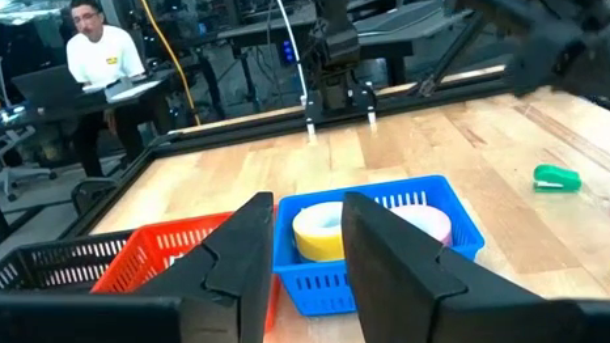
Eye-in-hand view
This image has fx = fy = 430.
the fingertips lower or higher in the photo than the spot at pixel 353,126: lower
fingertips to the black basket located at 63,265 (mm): 430
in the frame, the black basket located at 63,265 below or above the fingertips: below
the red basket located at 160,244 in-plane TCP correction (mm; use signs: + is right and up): [-120, -194]
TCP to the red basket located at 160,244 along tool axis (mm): 271
